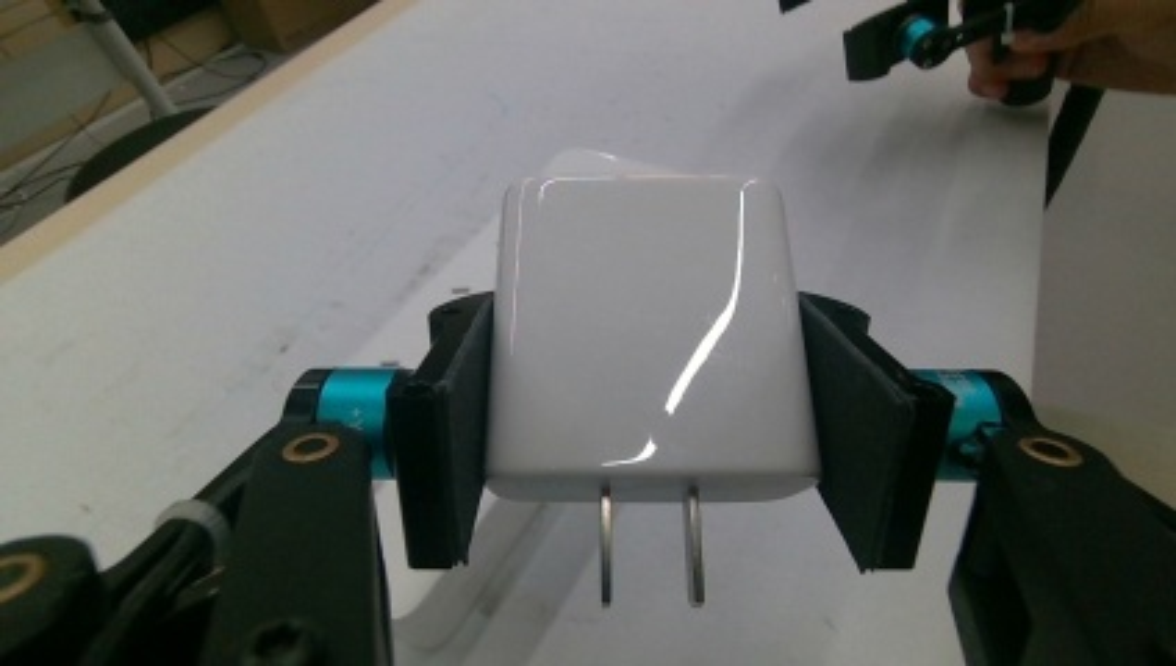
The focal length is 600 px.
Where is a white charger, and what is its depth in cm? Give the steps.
Location: (650, 409)
Opposite edges: (492, 389), (808, 389)
Apparent span = 808 - 492 = 316 px
Real span ≈ 4.2 cm
Depth = focal length × real span / apparent span = 600 × 4.2 / 316 = 8.0 cm
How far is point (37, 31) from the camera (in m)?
1.724
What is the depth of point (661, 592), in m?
0.189
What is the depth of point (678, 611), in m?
0.185
